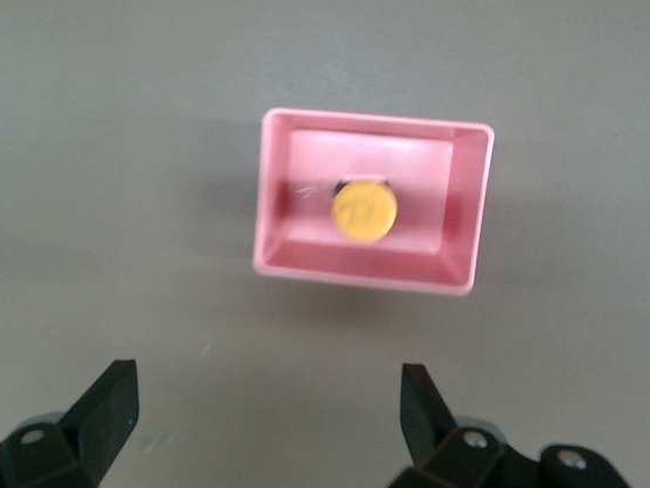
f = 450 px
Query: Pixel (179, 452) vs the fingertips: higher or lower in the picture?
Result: lower
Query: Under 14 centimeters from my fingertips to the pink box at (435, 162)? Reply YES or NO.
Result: NO
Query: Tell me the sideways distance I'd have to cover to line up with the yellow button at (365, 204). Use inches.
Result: right 2.0 inches
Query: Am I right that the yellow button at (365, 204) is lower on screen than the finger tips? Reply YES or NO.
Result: NO
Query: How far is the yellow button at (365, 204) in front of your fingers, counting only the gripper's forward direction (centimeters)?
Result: 11.7 centimeters
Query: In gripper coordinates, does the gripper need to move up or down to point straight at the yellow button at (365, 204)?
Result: up
